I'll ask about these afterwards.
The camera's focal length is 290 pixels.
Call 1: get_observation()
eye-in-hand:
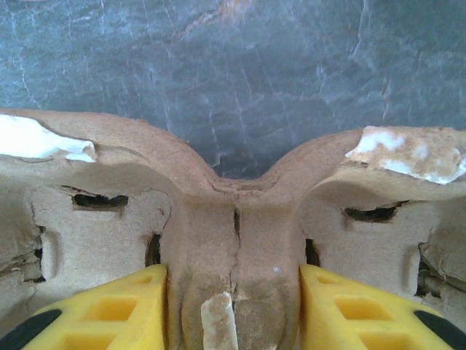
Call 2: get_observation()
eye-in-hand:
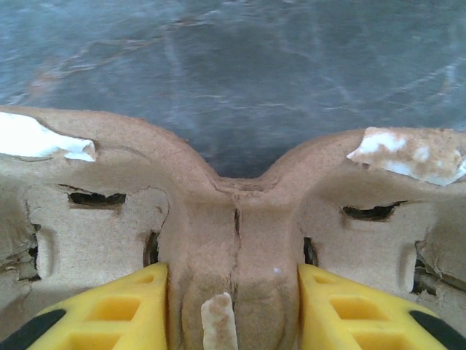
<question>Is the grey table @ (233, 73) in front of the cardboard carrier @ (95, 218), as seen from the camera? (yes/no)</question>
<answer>no</answer>
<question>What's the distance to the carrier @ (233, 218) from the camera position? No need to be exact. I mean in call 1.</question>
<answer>7 cm</answer>
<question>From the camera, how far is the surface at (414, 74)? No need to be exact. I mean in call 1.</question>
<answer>14 cm</answer>
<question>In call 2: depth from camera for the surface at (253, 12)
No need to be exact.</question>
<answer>13 cm</answer>
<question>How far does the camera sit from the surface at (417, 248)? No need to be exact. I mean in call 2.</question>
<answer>10 cm</answer>
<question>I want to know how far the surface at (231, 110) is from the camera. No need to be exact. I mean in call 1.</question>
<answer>14 cm</answer>
